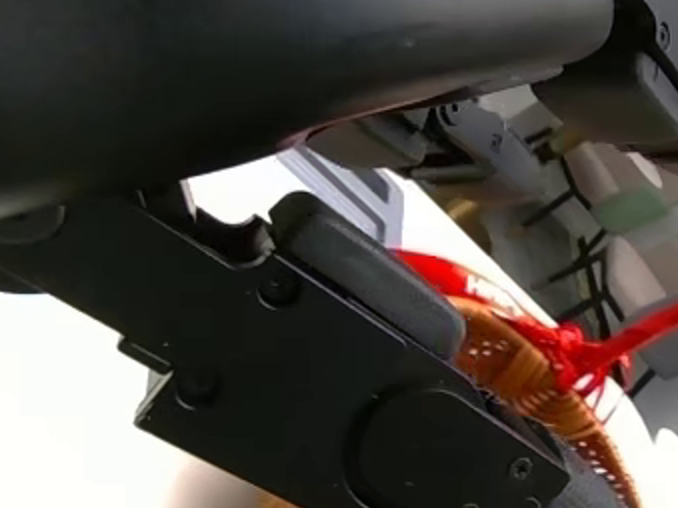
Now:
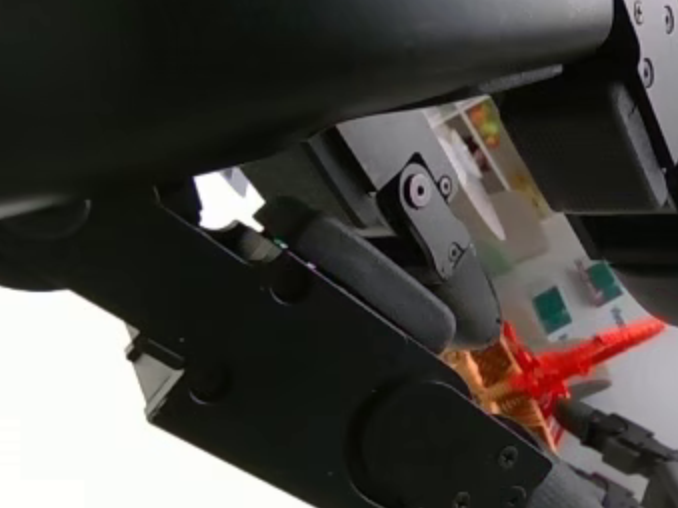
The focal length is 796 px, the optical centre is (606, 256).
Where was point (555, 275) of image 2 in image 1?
out of view
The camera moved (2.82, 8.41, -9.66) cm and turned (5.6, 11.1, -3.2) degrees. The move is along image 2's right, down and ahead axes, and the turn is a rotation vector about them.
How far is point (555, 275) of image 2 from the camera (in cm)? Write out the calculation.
Match in image 1: out of view, so can't triangulate
Estimated depth ≈ 410.8 cm
